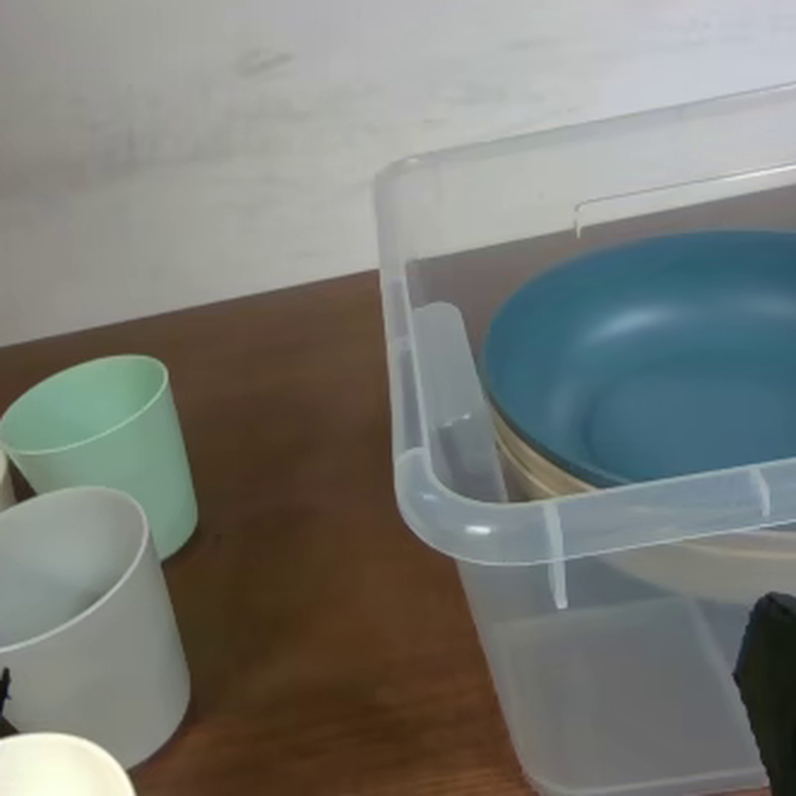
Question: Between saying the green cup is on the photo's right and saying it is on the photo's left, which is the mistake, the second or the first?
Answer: the first

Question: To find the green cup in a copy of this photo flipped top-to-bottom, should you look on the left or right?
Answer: left

